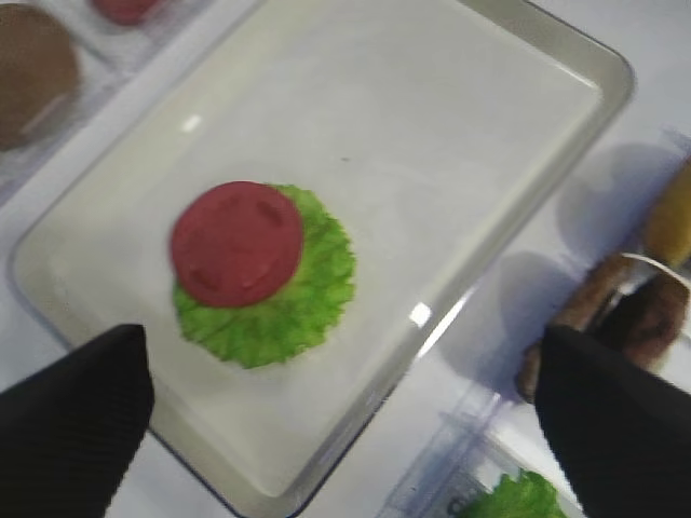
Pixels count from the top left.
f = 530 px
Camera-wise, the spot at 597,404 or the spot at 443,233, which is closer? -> spot at 597,404
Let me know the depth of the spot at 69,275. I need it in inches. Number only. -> 14.4
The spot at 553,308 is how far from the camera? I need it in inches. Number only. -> 13.1
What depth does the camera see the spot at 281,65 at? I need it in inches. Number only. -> 15.6
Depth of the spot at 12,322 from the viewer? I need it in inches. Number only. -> 14.1
